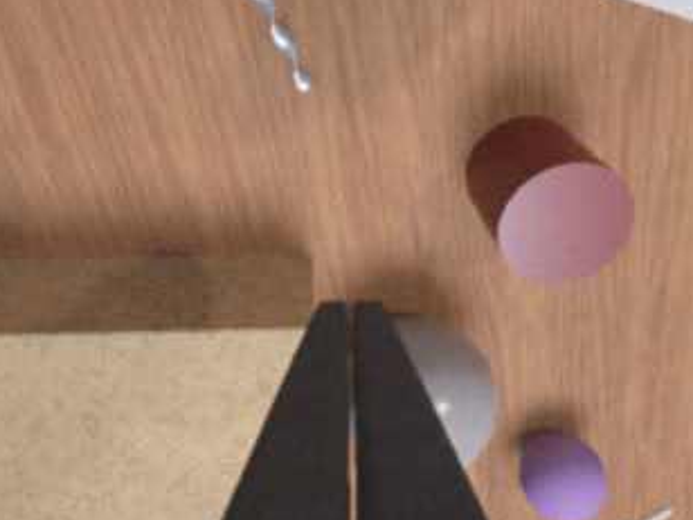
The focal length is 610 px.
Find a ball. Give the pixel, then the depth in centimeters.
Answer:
(563,478), 30.4 centimeters

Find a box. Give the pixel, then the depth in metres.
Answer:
[88,388], 0.231 metres

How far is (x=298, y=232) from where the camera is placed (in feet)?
0.859

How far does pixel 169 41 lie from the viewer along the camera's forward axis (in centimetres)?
21.6

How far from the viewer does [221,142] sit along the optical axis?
9.37 inches

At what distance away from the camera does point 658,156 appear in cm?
25.4

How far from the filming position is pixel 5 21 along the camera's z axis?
0.684 feet

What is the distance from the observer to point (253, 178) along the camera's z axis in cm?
24.7

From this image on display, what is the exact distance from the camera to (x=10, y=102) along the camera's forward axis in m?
0.224

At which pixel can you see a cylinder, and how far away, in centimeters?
(547,201), 20.7 centimeters
